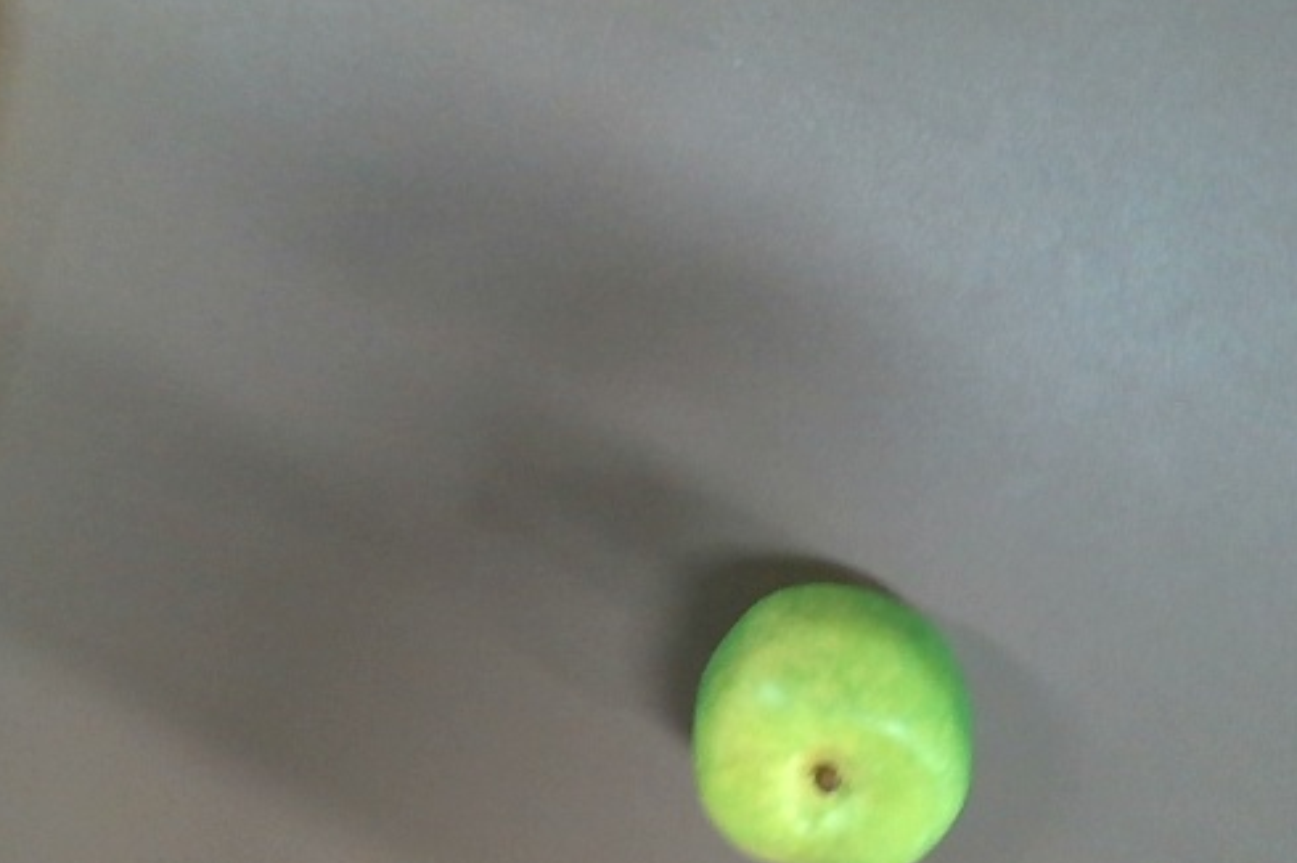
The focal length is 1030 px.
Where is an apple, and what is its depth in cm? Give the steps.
Location: (832, 710)
Endpoints: (694, 730), (970, 730)
Apparent size = 970 − 694 = 276 px
Real size ≈ 7.0 cm
Distance = focal length × real size ÷ apparent size = 1030 × 7.0 ÷ 276 = 26.1 cm
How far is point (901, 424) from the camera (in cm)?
29.8
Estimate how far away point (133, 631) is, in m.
0.40
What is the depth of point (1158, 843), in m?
0.31
